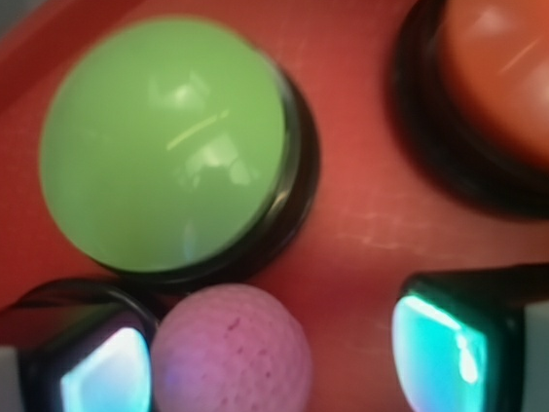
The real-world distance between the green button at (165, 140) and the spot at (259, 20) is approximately 69mm.
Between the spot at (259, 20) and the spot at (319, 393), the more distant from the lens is the spot at (259, 20).
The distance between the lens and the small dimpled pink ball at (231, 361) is 67mm.
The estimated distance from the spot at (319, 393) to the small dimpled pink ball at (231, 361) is 45mm.
